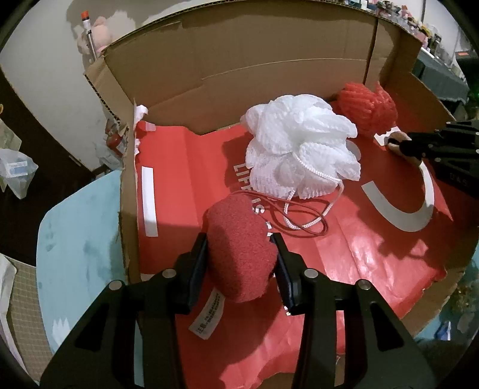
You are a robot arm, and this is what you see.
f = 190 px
Guess how far the red plush near (242, 261) is from the lens.
1) 3.3 inches 2) 15.0 inches 3) 7.1 inches 4) 31.7 inches
Answer: 1
What would you say the width of the red plush near (242, 261) is?
1) 0.5 inches 2) 1.4 inches 3) 0.8 inches
Answer: 2
